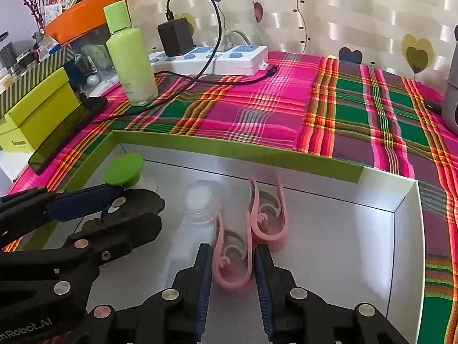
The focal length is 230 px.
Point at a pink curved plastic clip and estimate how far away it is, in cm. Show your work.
Pixel: (233, 252)
Edge pixels: (213, 252), (252, 251)
Size in pixels = sqrt((252 - 213)^2 + (252 - 251)^2) = 39 px
True size: about 2.0 cm
Depth = focal length * true size / size in pixels = 230 * 2.0 / 39 = 11.8 cm
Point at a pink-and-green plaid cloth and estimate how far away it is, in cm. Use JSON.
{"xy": [329, 107], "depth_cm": 21.5}
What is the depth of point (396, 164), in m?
0.151
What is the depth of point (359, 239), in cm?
12.3
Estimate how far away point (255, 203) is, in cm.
12.9
